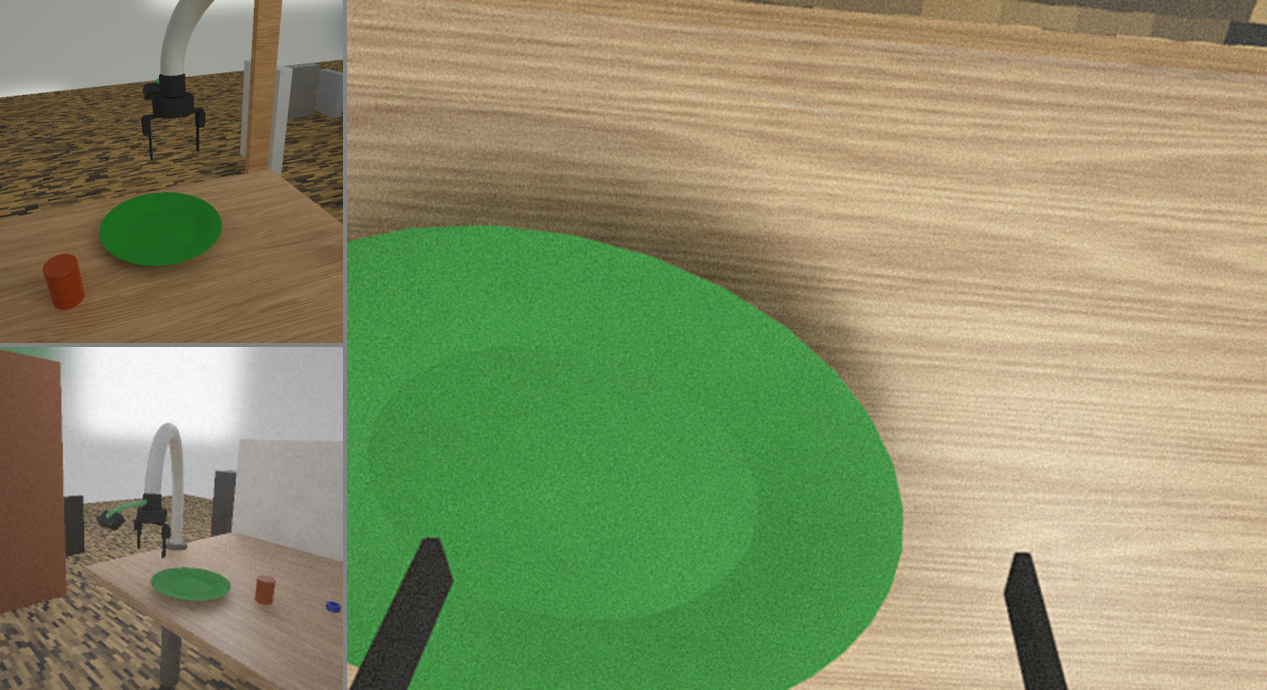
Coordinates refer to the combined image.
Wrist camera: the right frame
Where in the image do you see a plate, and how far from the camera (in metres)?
[544, 465], 0.285 metres

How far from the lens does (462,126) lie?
0.720 ft

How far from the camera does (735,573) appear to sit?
0.316 metres

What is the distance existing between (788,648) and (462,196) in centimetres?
20.4

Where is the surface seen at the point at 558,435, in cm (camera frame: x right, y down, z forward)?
(-8.3, 3.0, 27.7)

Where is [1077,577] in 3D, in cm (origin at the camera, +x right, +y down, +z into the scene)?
(10.5, 9.0, 32.2)

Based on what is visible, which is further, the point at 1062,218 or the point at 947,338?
the point at 947,338

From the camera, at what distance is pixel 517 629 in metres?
0.334

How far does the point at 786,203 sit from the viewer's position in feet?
0.758

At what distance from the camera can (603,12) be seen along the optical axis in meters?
0.207

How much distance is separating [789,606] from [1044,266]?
0.162 metres

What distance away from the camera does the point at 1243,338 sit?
0.839 ft

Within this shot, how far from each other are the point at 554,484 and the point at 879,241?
0.472 feet

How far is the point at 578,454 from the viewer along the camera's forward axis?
0.925ft

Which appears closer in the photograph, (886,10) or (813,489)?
(813,489)

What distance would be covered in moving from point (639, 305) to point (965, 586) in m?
0.178

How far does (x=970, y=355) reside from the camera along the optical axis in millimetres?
261
